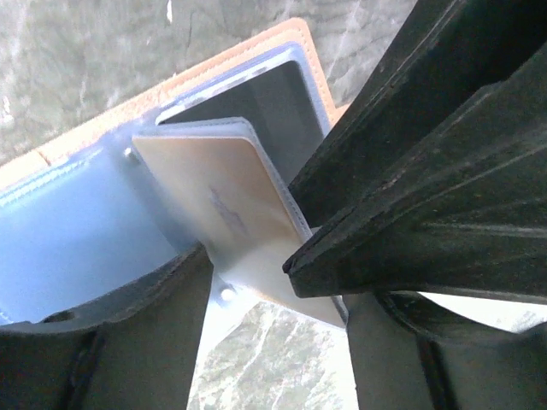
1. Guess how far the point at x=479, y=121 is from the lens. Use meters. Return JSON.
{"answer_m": 0.060}
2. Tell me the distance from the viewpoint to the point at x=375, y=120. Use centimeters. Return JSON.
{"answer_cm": 8.9}
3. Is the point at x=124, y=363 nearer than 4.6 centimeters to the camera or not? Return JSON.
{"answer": false}
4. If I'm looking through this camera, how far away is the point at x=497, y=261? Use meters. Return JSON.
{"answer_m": 0.086}
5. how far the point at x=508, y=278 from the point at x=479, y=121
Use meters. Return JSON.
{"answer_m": 0.045}
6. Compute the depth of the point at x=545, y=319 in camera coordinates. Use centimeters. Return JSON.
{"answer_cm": 34.2}
